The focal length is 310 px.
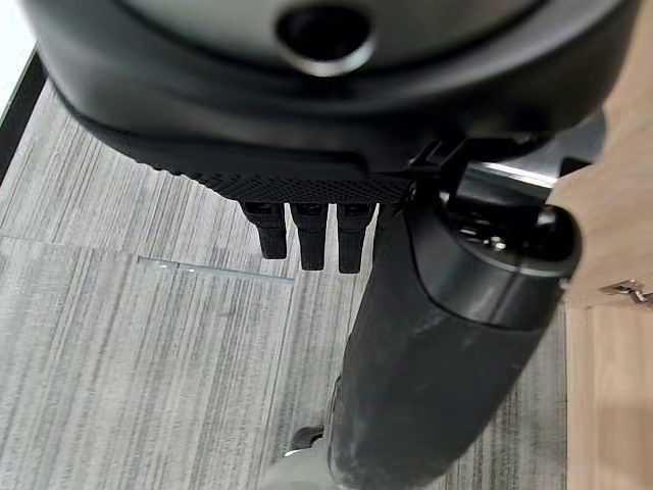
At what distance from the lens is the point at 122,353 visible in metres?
0.553

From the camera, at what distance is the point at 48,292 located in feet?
1.901

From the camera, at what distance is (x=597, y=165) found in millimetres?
290

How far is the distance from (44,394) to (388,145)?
755 mm

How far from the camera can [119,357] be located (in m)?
0.552

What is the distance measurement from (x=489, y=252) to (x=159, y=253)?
666 millimetres

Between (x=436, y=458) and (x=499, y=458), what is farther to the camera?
(x=499, y=458)

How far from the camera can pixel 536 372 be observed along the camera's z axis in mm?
561

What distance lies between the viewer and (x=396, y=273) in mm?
62

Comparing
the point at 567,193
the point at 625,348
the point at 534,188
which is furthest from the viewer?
the point at 625,348

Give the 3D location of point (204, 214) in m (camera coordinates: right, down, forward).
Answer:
(-0.275, -0.087, 0.626)

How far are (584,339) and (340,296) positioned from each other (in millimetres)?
428

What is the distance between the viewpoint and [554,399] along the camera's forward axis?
1.801 ft

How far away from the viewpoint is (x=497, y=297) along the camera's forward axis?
2.08 inches

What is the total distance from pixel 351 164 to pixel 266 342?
0.550 meters

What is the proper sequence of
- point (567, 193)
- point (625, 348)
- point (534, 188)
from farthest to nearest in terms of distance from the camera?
1. point (625, 348)
2. point (567, 193)
3. point (534, 188)

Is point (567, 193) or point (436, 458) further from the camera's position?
point (567, 193)

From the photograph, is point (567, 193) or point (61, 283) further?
point (61, 283)

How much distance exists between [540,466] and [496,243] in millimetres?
661

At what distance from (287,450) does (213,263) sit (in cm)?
35.7

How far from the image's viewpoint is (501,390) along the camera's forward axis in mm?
64

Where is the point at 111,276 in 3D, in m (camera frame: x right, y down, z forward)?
(-0.434, 0.035, 0.589)

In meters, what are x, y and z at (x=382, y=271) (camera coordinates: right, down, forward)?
(0.009, 0.003, 0.067)
